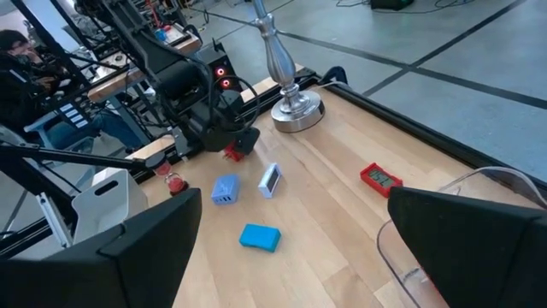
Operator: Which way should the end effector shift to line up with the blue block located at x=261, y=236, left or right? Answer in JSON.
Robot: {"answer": "left"}
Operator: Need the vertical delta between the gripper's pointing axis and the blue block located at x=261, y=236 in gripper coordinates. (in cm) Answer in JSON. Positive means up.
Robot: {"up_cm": -22.9}
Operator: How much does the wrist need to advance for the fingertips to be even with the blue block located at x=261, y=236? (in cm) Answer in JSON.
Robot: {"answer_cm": 27.6}
